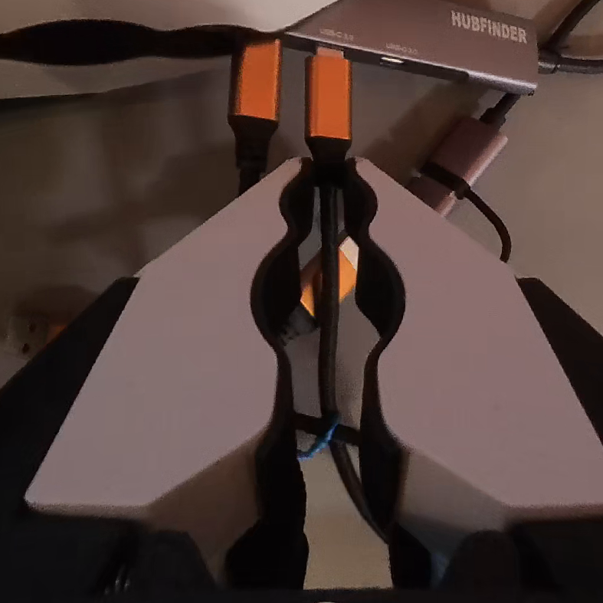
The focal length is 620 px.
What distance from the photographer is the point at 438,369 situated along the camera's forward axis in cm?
8.1

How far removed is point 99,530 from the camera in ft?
0.223

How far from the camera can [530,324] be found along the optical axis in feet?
0.285

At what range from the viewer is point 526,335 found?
0.279 feet

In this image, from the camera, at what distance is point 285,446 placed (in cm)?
7.9
